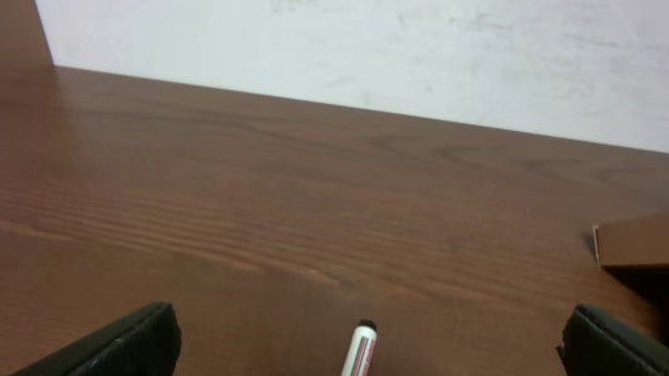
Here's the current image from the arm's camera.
1. Camera-to-pixel (440, 323) range?
Options: 0.15 m | 0.30 m
0.30 m
2. How far away from the viewer does pixel (606, 57) sit?
Options: 0.51 m | 0.28 m
0.51 m
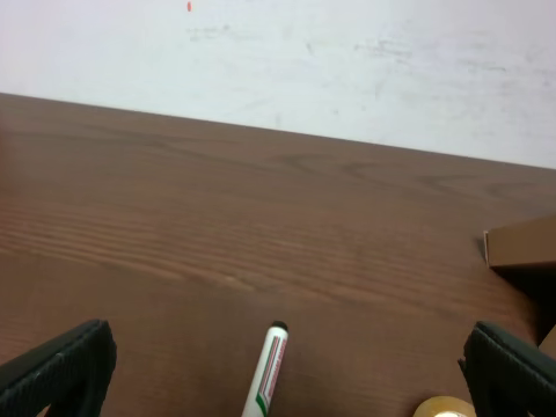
3. Camera-to-pixel (73, 203) range?
Options: 0.78 m | 0.41 m | 2.81 m | 1.48 m
0.41 m
4. How far away from the viewer does pixel (180, 337) sit?
Options: 0.28 m | 0.14 m | 0.03 m | 0.07 m
0.28 m
